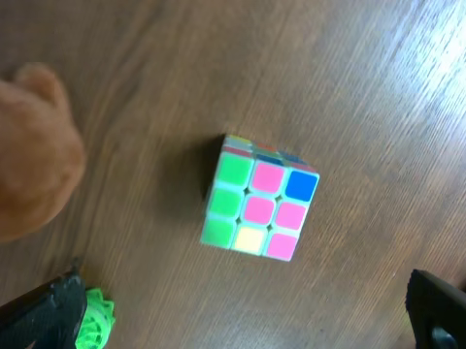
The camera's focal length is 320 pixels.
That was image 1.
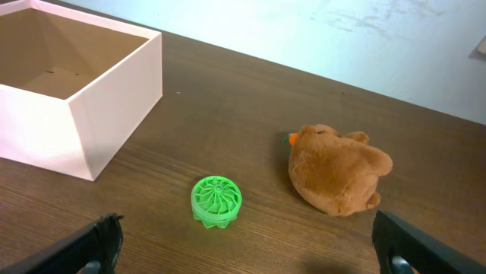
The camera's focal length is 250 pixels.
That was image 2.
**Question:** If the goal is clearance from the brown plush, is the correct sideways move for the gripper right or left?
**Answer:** Left.

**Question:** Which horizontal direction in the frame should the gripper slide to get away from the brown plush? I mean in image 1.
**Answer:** Right.

